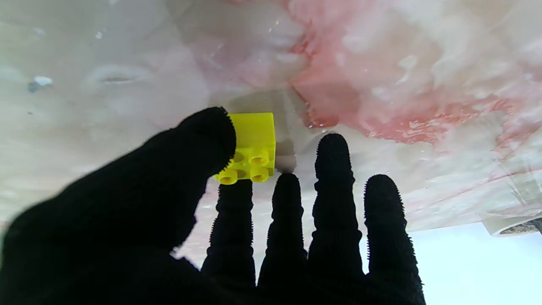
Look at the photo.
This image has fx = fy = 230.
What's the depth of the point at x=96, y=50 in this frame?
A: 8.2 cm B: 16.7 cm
A
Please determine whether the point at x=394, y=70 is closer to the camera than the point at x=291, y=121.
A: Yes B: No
A
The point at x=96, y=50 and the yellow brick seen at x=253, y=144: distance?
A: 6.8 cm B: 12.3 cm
A
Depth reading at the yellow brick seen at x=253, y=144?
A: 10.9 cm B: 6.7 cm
A
